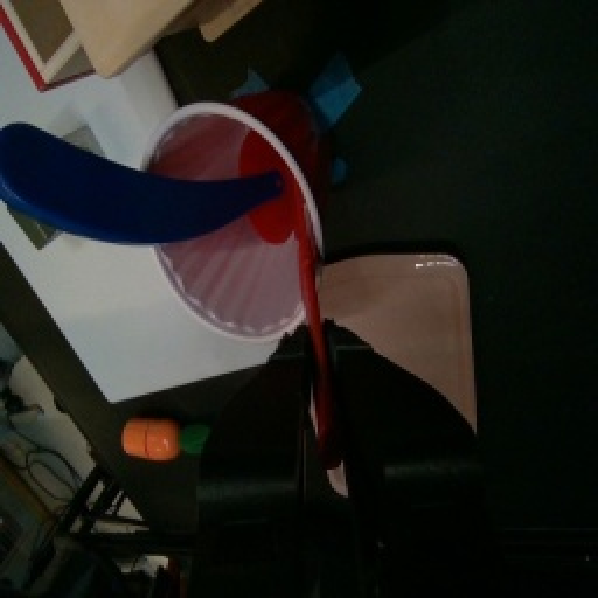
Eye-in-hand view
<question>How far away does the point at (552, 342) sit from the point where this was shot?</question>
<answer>The point at (552, 342) sits about 26.3 centimetres away.</answer>
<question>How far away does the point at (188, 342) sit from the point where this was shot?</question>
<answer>The point at (188, 342) sits about 37.7 centimetres away.</answer>
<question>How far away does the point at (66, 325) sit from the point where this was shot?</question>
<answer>The point at (66, 325) sits about 42.7 centimetres away.</answer>
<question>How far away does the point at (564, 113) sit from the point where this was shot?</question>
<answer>The point at (564, 113) sits about 20.4 centimetres away.</answer>
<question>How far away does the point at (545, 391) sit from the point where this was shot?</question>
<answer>The point at (545, 391) sits about 28.2 centimetres away.</answer>
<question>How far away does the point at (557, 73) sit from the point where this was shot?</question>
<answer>The point at (557, 73) sits about 19.8 centimetres away.</answer>
